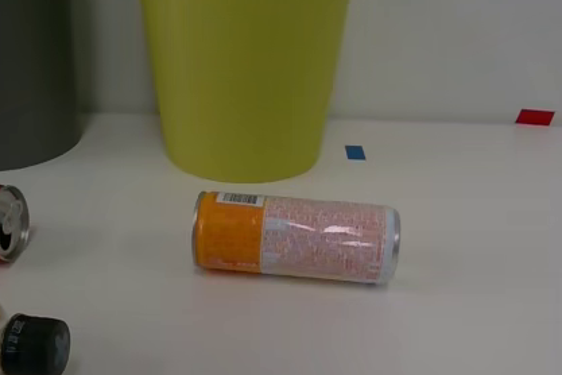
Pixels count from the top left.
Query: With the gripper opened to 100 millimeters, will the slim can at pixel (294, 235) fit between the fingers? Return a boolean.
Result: true
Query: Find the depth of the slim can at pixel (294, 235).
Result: ~0.34 meters
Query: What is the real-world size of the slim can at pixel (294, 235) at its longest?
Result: ~0.13 meters
